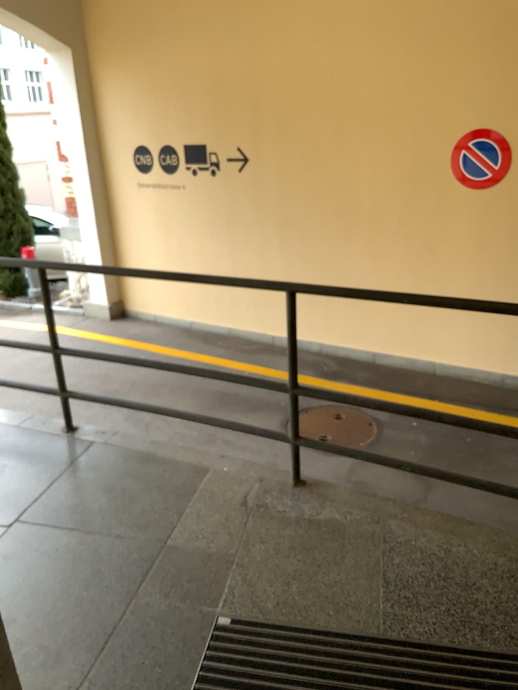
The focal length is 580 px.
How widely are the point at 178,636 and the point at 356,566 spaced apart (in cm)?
67

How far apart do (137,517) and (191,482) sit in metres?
0.32

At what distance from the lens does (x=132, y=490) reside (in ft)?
8.53

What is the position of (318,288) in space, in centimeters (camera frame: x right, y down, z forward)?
(23, -19, 222)

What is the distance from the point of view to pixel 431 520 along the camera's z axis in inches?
91.5

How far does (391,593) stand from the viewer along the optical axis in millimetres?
1978

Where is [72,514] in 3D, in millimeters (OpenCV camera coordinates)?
(-782, 750, 2449)

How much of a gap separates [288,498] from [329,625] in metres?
0.68

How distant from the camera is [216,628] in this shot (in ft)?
6.15

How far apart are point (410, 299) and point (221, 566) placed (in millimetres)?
1228

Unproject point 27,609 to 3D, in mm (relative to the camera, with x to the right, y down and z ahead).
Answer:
(-788, 929, 1979)

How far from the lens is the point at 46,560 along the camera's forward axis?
219 centimetres

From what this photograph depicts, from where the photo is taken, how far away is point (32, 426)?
3.24m

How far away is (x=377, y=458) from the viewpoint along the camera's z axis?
221 cm

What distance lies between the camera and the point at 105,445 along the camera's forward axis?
301 centimetres

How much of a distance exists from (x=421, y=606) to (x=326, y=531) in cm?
48

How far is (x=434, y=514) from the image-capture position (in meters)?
2.37
